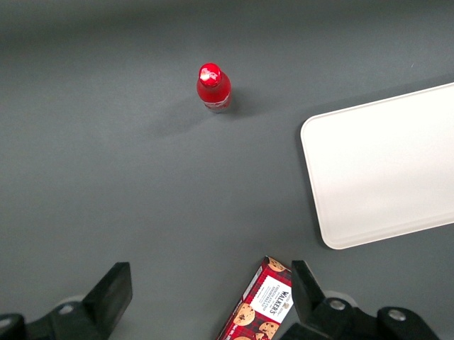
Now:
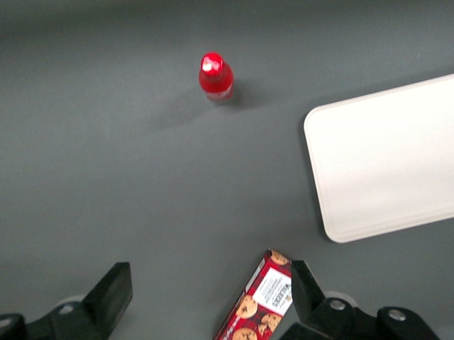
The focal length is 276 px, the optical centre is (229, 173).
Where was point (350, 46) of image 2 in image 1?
[346, 56]
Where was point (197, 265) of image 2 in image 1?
[195, 272]
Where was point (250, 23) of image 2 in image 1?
[247, 33]
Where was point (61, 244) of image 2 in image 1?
[58, 251]
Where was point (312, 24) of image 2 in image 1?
[308, 34]
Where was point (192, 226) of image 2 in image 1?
[190, 233]
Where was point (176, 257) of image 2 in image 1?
[174, 264]
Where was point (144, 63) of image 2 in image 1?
[143, 72]
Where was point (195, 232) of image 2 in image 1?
[193, 239]
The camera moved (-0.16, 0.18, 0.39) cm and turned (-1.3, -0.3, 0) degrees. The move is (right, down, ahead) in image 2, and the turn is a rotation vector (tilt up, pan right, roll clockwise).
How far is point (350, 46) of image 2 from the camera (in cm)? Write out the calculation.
In image 1: (346, 56)
Lens distortion: small
With the camera's turn undone = (346, 56) rotated by (1.3, 0.3, 0) degrees = (349, 48)
Shift in y = 48 - 46 = 2 px, too small to triangulate
Depth by eye ≈ 43.2 cm
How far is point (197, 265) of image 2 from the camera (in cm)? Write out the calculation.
In image 1: (195, 272)
Lens distortion: small
With the camera's turn undone = (195, 272) rotated by (1.3, 0.3, 0) degrees = (197, 265)
Shift in x = 197 - 197 = 0 px, too small to triangulate
Depth by eye ≈ 48.2 cm
